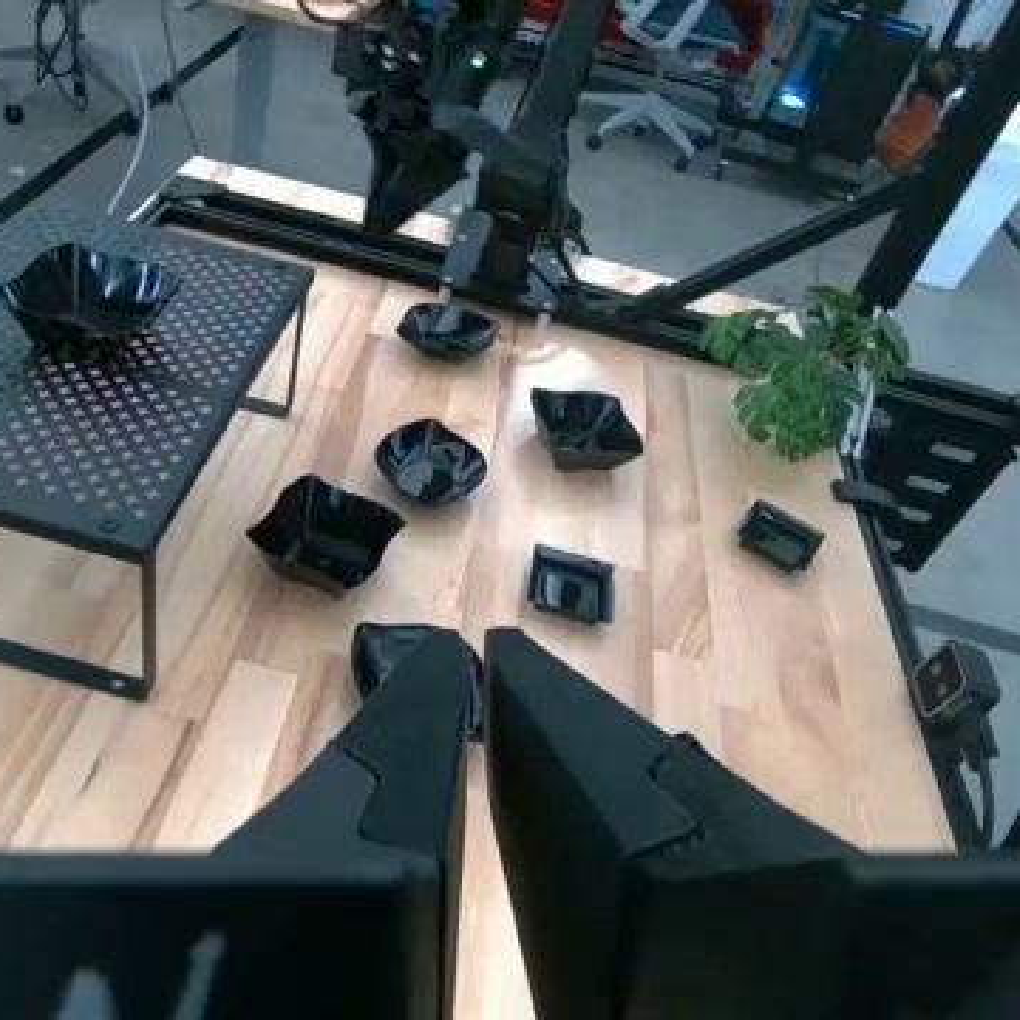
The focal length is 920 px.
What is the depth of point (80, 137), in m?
2.95
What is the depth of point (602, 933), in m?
0.07
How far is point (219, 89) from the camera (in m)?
3.29
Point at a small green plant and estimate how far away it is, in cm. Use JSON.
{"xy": [820, 364], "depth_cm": 81.5}
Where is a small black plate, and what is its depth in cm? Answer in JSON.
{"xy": [568, 579], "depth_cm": 67.0}
